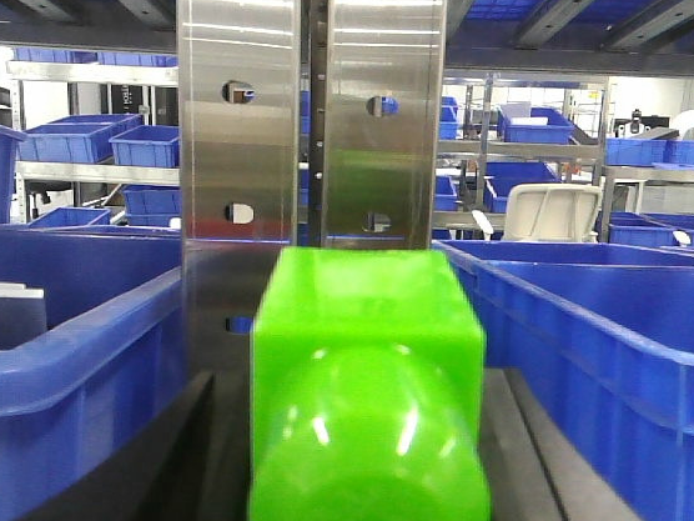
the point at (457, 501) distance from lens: 7.6 centimetres
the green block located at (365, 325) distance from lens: 8.7 centimetres
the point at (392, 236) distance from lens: 26.0 centimetres
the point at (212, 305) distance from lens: 24.8 centimetres
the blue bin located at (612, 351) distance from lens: 30.0 centimetres
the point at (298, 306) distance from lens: 9.1 centimetres
